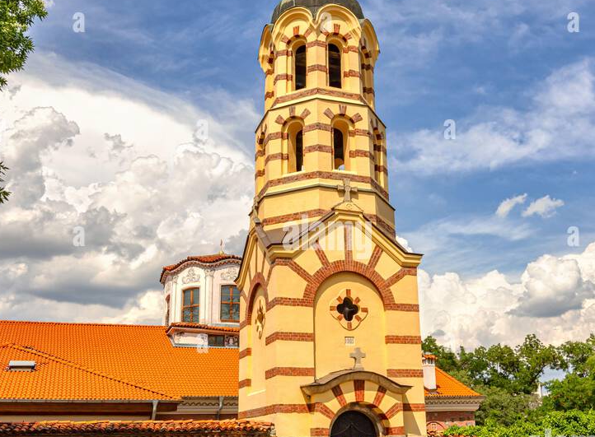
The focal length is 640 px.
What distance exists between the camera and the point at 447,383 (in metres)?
26.9

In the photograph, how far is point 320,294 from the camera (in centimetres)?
1729

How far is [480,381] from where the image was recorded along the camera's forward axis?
50691 mm

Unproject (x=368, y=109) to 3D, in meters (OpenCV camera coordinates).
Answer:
(2.29, -3.45, 20.53)

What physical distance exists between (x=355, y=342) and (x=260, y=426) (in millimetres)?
3445

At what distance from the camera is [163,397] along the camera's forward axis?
19838mm

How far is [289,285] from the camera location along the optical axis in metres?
16.9

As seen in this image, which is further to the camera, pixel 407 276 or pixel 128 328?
pixel 128 328

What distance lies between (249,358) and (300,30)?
10.5m

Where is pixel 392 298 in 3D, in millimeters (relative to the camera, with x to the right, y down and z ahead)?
(2685, 2247, 17668)

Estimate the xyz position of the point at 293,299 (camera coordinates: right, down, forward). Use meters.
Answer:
(-0.09, 2.17, 16.80)

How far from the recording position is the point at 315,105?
19902 millimetres

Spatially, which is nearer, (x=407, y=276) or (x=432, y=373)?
(x=407, y=276)

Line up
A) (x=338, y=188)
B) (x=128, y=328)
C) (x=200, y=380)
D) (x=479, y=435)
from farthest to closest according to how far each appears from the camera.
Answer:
(x=128, y=328) > (x=200, y=380) > (x=338, y=188) > (x=479, y=435)

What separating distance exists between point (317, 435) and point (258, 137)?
33.6ft

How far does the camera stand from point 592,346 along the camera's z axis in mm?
49905

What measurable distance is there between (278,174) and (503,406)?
24324mm

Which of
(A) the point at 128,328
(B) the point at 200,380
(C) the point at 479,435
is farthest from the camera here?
(A) the point at 128,328

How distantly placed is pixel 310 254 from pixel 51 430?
25.3 feet

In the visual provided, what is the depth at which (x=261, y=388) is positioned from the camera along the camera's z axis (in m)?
17.4

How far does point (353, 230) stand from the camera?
59.5ft

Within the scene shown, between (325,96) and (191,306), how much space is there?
16608 millimetres

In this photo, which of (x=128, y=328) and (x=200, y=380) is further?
(x=128, y=328)
